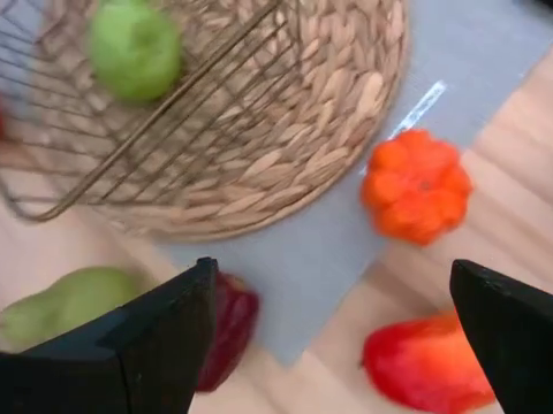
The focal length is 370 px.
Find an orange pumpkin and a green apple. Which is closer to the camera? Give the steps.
Orange pumpkin: pixel (415, 186), depth ≈ 24.3 cm
Green apple: pixel (134, 50), depth ≈ 28.3 cm
Comparison: 24.3 < 28.3
Closer to the camera: orange pumpkin
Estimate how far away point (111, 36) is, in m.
0.282
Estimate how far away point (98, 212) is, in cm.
33.6
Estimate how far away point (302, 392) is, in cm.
29.1
